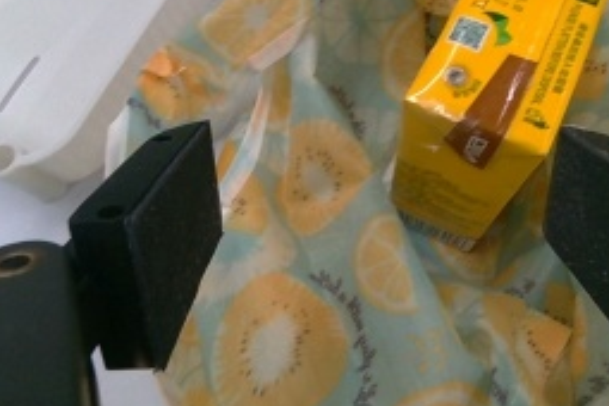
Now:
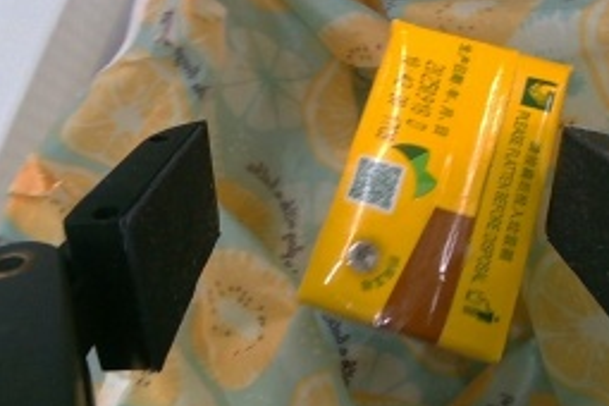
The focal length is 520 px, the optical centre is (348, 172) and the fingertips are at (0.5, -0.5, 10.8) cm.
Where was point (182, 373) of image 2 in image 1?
[269, 215]
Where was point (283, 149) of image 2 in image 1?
[359, 80]
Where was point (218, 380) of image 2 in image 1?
[294, 230]
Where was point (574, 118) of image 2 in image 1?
[608, 60]
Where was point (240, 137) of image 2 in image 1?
[328, 62]
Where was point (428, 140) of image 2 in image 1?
[508, 12]
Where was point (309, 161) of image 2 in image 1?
[379, 92]
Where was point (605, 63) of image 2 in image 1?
out of view
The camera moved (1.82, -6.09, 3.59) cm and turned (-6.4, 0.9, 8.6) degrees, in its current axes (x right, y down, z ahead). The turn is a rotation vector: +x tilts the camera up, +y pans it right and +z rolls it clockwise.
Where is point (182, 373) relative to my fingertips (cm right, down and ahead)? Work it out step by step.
Same point in image 1: (269, 215)
Lens distortion: small
With the camera's turn undone = (269, 215) rotated by (6.4, -0.9, -8.6) degrees = (264, 169)
Disparity in y = 169 - 373 = -204 px
Pixels from centre = 169 - 172 = -3 px
Depth = (focal length * move down - pixels from centre * move ahead) / disparity = (520 * (-6.09) - (-3) * 3.59) / (-204) = (-3166.8 - (-10.77)) / (-204) = -3156.03 / (-204) = 15.5 cm
Right of the camera = (x - centre x) * depth / focal length = (182 - 348) * 15.5 / 520 = -4.9 cm
Down from the camera = (y - centre y) * depth / focal length = (373 - 172) * 15.5 / 520 = 6.0 cm
From the fingertips = (right, down, depth) - fingertips = (-4.9, 6.0, 15.5) - (0.5, -0.5, 10.8) = (-5.4, 6.5, 4.7) cm
Between the fingers? no
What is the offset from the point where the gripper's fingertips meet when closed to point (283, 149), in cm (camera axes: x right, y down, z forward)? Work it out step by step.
Same point in image 1: (359, 80)
Lens distortion: small
With the camera's turn undone = (359, 80) rotated by (6.4, -0.9, -8.6) degrees = (332, 19)
Disparity in y = 19 - 149 = -130 px
Pixels from centre = 19 - 172 = -153 px
Depth = (focal length * move down - pixels from centre * move ahead) / disparity = (520 * (-6.09) - (-153) * 3.59) / (-130) = (-3166.8 - (-549.27)) / (-130) = -2617.53 / (-130) = 20.1 cm
Right of the camera = (x - centre x) * depth / focal length = (283 - 348) * 20.1 / 520 = -2.5 cm
Down from the camera = (y - centre y) * depth / focal length = (149 - 172) * 20.1 / 520 = -0.9 cm
From the fingertips = (right, down, depth) - fingertips = (-2.5, -0.9, 20.1) - (0.5, -0.5, 10.8) = (-3.0, -0.4, 9.3) cm
Between the fingers? no
